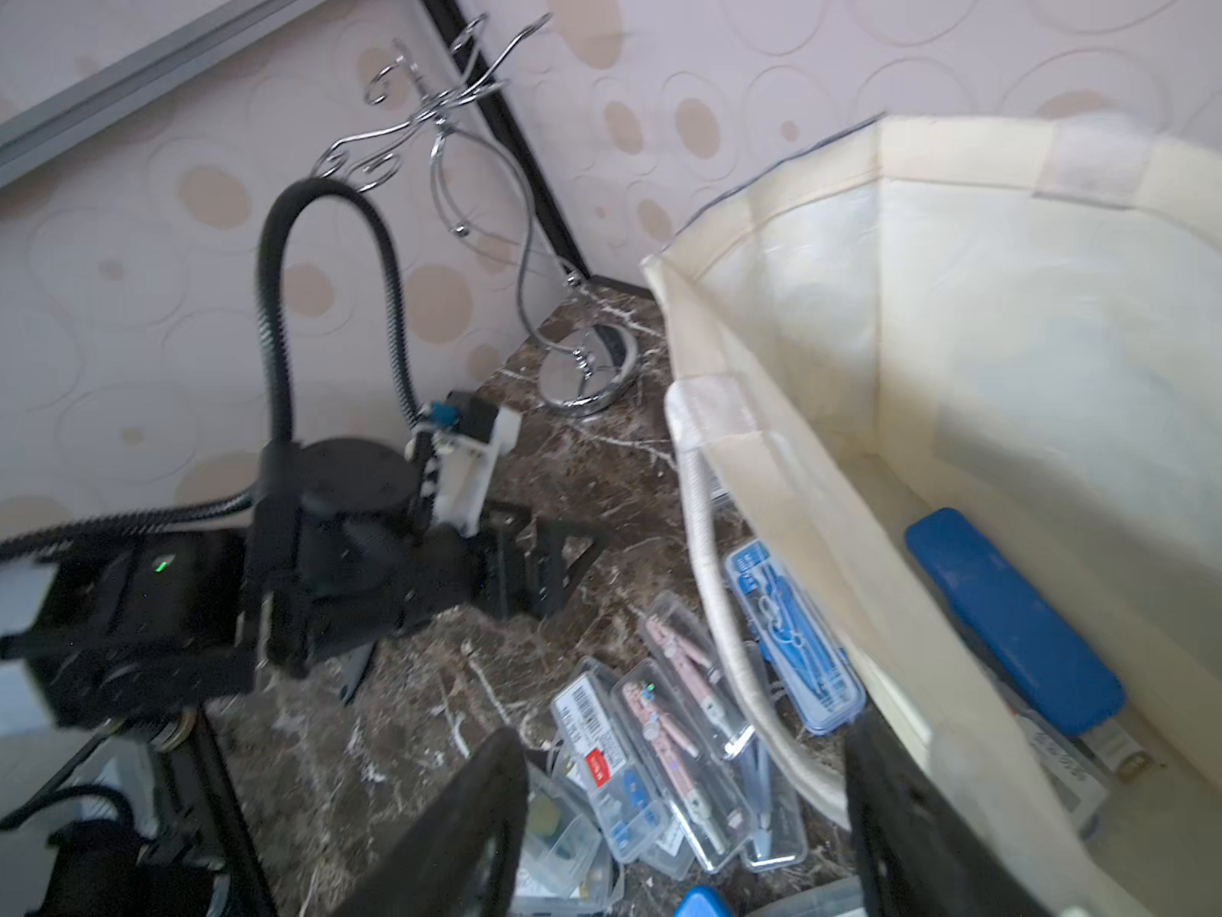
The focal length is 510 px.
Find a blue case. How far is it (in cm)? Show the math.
Position in the image: (1049, 660)
Edges: (984, 647), (1039, 595)
Apparent span = √((1039 − 984)² + (647 − 595)²) = 76 px
True span ≈ 5.1 cm
Distance = focal length × true span ÷ apparent span = 510 × 5.1 ÷ 76 = 34.2 cm
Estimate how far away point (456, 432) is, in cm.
35.5
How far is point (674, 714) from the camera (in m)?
0.391
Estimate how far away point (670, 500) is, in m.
0.542
